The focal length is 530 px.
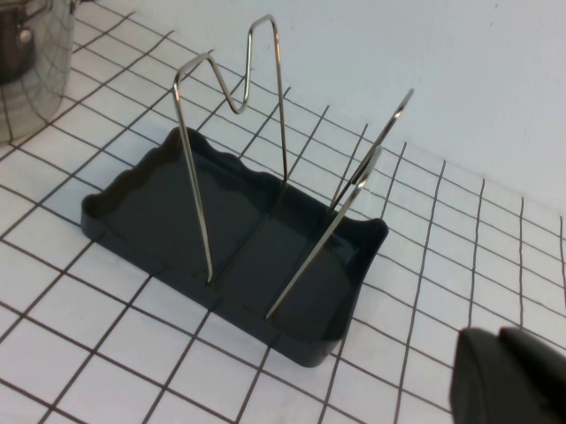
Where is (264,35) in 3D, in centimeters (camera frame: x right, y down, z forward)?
(-1.8, -20.7, 59.3)

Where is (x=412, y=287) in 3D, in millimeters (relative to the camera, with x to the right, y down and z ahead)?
(112, 55, 461)

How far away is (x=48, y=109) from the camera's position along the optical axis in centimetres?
45.6

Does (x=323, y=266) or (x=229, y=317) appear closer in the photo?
(x=229, y=317)

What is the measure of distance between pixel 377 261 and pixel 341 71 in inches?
9.21

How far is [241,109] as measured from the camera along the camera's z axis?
21.22 inches

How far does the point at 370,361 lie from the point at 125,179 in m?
0.232

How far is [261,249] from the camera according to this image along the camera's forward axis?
0.433 m

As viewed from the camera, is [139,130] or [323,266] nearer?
[323,266]

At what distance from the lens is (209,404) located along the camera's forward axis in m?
0.333

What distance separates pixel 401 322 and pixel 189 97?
0.989ft

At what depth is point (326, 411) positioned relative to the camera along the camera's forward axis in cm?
35.6

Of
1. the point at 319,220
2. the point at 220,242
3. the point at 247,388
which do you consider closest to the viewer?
the point at 247,388

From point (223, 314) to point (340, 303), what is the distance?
9.8cm

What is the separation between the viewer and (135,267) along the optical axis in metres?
0.382

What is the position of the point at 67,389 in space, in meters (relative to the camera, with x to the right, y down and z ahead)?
(-0.123, 0.096, 0.311)

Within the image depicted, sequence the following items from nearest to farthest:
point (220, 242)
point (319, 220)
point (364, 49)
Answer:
point (220, 242)
point (319, 220)
point (364, 49)

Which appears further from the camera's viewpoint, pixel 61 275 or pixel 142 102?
pixel 142 102

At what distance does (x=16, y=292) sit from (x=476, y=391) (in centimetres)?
31.5

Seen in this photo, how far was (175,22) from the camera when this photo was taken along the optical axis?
61.5cm

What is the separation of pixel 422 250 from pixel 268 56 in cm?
28.0

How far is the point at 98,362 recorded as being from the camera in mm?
327

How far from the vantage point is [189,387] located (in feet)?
1.101
